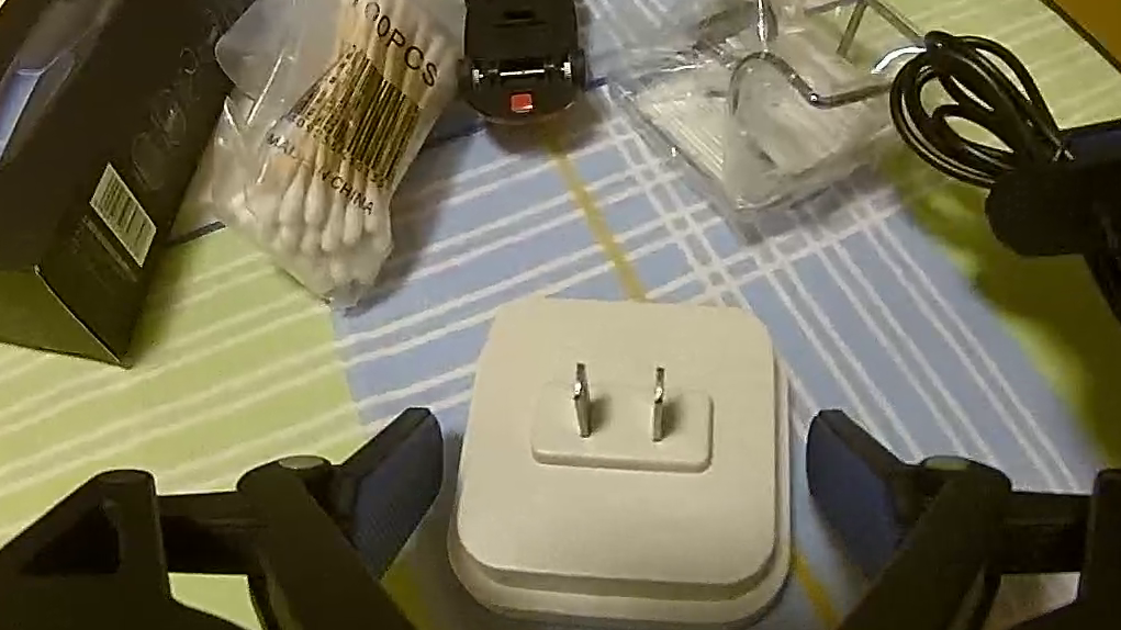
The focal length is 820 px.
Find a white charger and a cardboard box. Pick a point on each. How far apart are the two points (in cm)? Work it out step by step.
White charger: at (623, 488), depth ≈ 13.1 cm
Cardboard box: at (24, 216), depth ≈ 15.2 cm
Gap across the image ≈ 14.6 cm
Depth gap = 15.2 - 13.1 = 2.1 cm
Total distance = sqrt(gap across the image^2 + depth gap^2) = sqrt(14.6^2 + 2.1^2) = 14.8 cm
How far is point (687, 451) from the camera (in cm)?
13.3
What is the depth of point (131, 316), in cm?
18.1
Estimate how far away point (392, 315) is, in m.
0.19
